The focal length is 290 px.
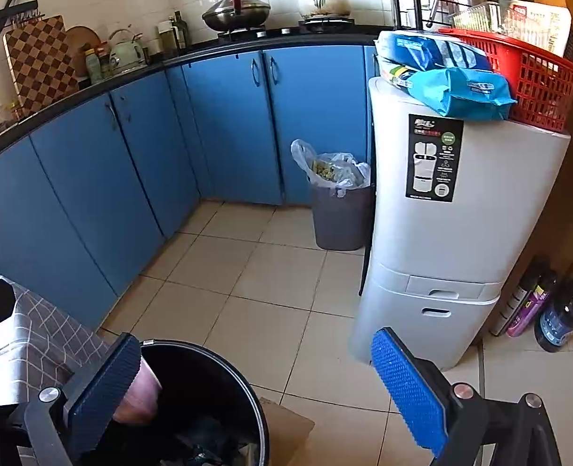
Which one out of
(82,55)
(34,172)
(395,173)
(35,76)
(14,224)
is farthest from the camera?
(82,55)

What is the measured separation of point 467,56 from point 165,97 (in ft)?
3.83

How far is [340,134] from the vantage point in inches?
42.77

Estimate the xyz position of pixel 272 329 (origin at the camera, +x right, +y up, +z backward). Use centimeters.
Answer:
(-4.1, -30.5, -88.3)

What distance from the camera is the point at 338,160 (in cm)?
107.4

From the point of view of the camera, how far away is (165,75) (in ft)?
3.46

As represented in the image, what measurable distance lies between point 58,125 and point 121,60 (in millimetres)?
704

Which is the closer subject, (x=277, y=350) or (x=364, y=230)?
(x=277, y=350)

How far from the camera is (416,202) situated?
427 millimetres

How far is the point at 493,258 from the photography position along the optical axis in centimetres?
44.1

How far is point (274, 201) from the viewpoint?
53.90 inches

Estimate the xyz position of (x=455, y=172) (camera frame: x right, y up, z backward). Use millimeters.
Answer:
(249, 91, -368)

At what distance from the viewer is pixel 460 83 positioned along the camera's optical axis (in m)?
0.26

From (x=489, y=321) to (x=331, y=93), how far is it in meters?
0.95

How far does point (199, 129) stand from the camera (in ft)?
4.01

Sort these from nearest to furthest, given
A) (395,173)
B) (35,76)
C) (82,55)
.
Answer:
(395,173), (35,76), (82,55)

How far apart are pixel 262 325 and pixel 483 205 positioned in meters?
0.73

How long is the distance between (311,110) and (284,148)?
208 millimetres

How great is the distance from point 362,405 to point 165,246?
1.05m

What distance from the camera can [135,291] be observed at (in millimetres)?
1040

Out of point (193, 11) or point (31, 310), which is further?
point (193, 11)

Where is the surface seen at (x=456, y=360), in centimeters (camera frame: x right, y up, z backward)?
(49.9, -34.8, -66.8)

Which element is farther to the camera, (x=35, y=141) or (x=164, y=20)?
(x=164, y=20)
